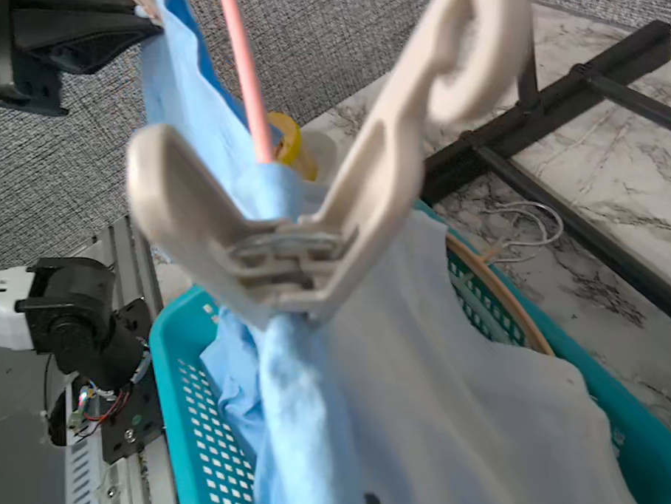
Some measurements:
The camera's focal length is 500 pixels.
<question>Report the depth value at point (122, 250).
a. 415 millimetres b. 763 millimetres</question>
<answer>b</answer>
<question>Report the depth value at point (145, 48).
a. 1236 millimetres b. 780 millimetres c. 311 millimetres d. 492 millimetres</question>
<answer>c</answer>
<question>Report the depth value at point (197, 464).
a. 359 millimetres b. 164 millimetres</question>
<answer>a</answer>
<question>Report the depth value at point (70, 451).
a. 1161 millimetres b. 371 millimetres c. 542 millimetres d. 794 millimetres</question>
<answer>c</answer>
<question>Report the depth value at point (132, 100).
a. 740 millimetres b. 501 millimetres</question>
<answer>a</answer>
<question>Report the depth value at point (81, 216).
a. 223 millimetres b. 422 millimetres c. 798 millimetres d. 1509 millimetres</question>
<answer>c</answer>
